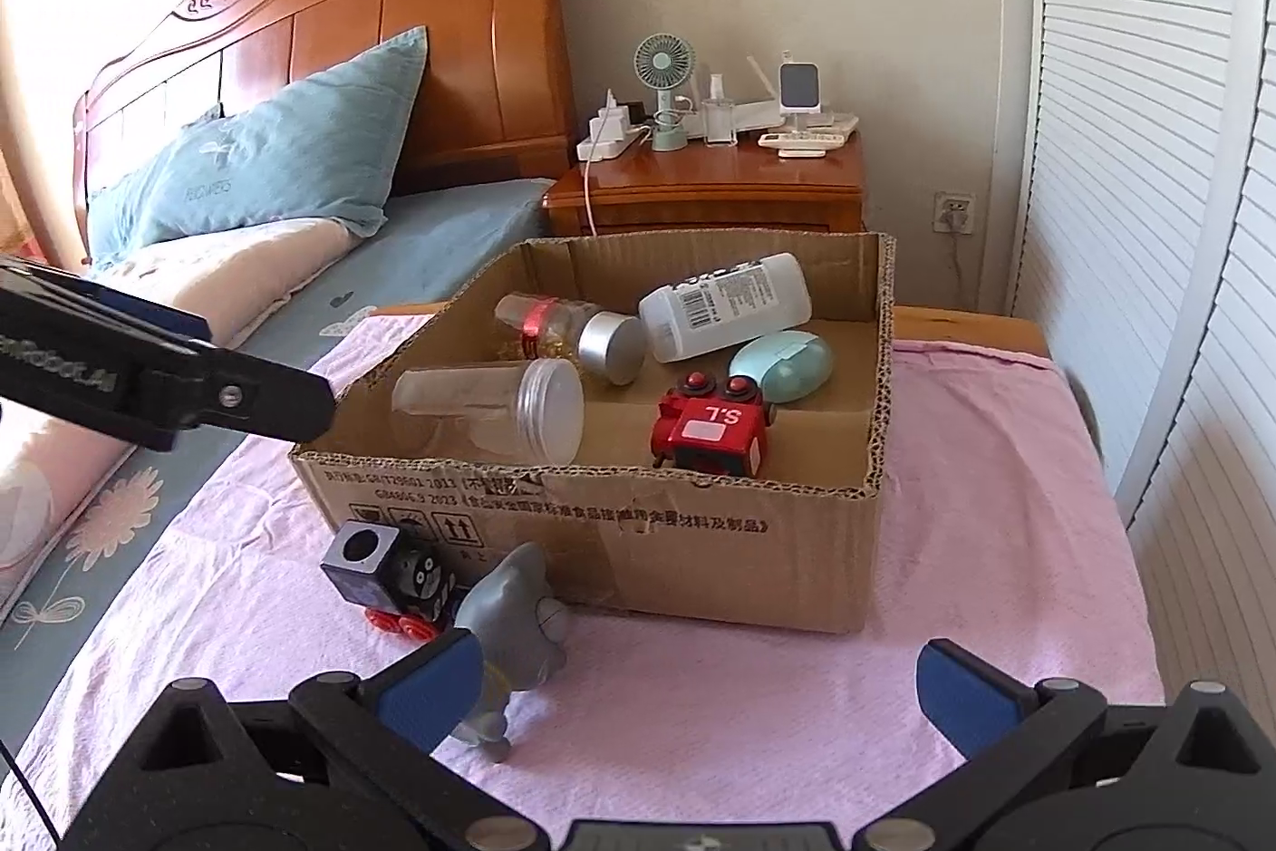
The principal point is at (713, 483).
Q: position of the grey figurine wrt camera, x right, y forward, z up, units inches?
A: (-2.6, 8.9, -1.8)
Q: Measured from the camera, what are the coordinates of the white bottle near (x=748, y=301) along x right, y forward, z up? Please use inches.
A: (1.0, 14.0, 3.9)
